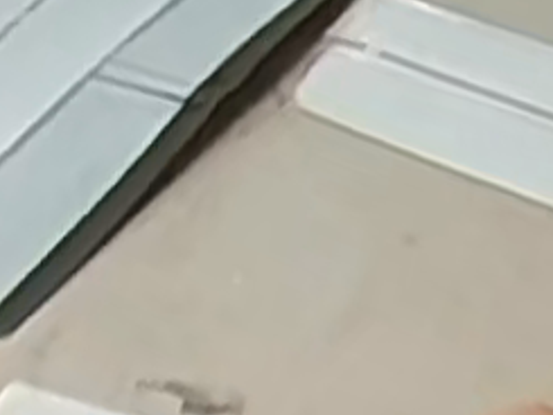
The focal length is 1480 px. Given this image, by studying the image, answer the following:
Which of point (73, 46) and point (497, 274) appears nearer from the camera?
point (497, 274)

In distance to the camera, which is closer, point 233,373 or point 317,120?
point 233,373

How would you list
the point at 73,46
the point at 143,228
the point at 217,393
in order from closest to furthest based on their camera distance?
the point at 217,393
the point at 143,228
the point at 73,46

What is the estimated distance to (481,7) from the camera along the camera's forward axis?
50.5 cm

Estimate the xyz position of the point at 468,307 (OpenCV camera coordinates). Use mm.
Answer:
(51, 27, 392)

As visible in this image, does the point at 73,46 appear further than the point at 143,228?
Yes

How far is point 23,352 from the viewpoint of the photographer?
391mm

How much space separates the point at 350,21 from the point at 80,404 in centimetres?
18.0

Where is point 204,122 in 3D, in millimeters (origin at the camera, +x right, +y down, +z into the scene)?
(-22, -26, 456)

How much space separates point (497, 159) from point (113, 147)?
0.382 ft

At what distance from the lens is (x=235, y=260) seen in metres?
0.412

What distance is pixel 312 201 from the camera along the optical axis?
17.02 inches

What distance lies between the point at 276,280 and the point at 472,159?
0.079 metres

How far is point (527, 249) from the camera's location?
407 millimetres

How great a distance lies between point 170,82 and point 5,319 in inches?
4.01

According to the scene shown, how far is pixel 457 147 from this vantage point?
0.447 metres

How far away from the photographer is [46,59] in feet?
1.551

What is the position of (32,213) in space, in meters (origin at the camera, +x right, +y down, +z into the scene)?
(-0.072, 0.002, 0.436)

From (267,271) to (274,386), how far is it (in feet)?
0.137

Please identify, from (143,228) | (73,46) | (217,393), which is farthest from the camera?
(73,46)

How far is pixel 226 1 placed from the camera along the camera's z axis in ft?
1.633

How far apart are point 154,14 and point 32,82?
0.050 metres

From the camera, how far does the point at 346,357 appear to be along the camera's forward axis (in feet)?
1.247
